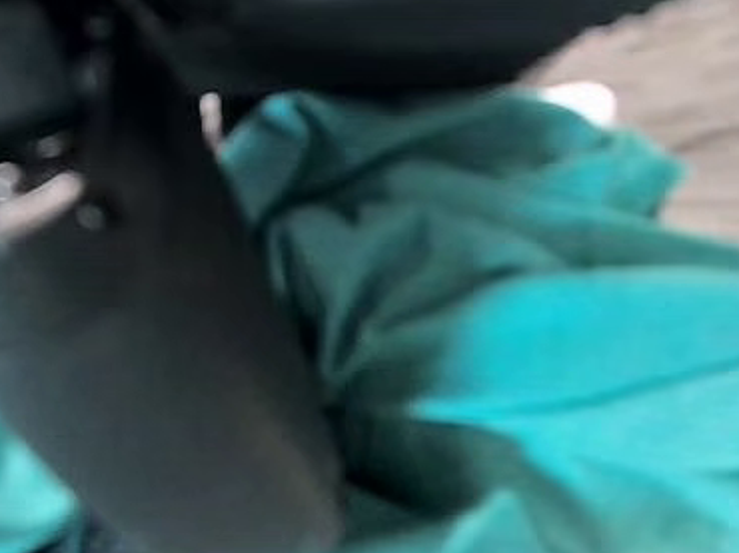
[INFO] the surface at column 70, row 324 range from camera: 61 mm
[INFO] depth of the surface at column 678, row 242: 105 mm
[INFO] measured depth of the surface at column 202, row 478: 78 mm
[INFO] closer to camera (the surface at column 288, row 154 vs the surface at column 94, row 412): The surface at column 94, row 412
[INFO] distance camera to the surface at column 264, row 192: 95 mm
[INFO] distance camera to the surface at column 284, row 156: 96 mm
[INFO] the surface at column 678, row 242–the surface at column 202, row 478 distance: 84 mm
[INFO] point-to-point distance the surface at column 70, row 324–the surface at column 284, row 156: 46 mm
